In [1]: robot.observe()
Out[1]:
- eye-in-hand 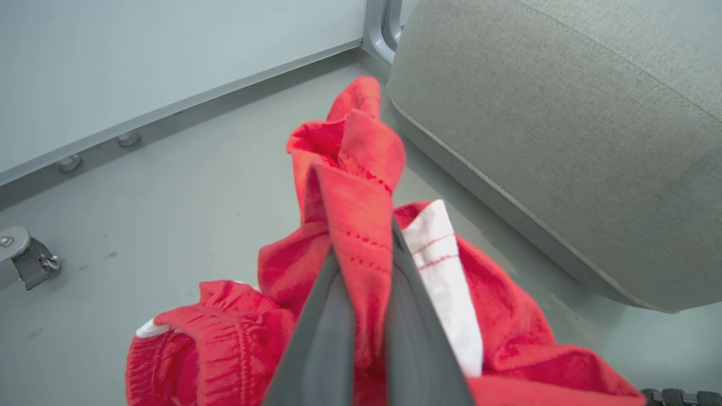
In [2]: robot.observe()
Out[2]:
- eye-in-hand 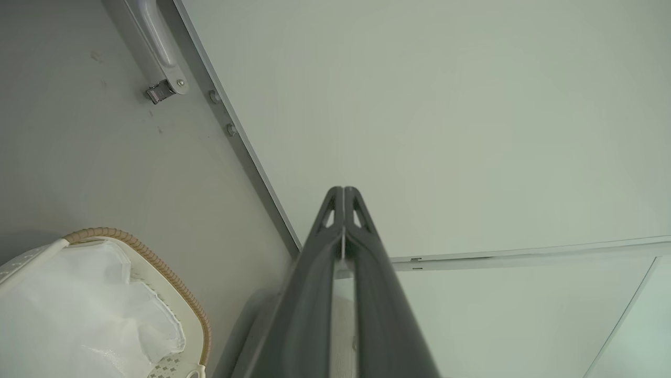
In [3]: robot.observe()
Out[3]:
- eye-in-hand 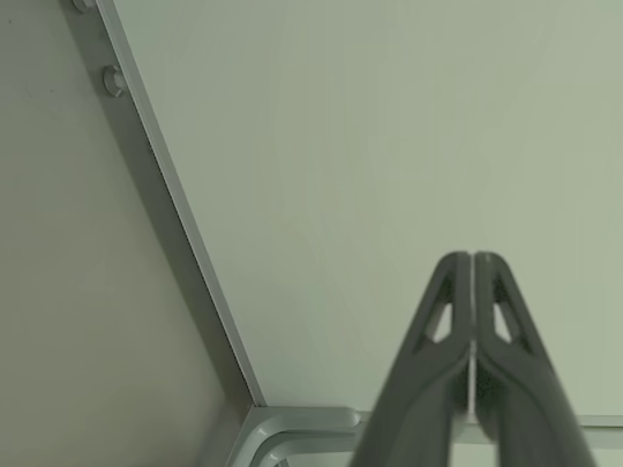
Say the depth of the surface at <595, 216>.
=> 0.607 m.
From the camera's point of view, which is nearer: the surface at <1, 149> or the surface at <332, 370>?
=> The surface at <1, 149>.
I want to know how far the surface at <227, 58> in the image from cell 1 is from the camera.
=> 0.483 m.
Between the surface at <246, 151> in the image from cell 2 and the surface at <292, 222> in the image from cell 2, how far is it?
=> 0.278 m.
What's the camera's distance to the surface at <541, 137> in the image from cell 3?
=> 0.583 m.
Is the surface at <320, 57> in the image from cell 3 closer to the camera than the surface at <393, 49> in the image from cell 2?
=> No.
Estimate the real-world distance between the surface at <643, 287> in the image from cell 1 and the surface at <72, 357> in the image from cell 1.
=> 0.743 m.
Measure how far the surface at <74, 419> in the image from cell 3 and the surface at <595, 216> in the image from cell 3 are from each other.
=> 0.641 m.
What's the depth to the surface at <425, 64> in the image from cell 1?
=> 0.404 m.
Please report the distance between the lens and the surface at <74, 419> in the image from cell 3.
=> 0.701 m.
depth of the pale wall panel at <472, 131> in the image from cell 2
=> 0.586 m.
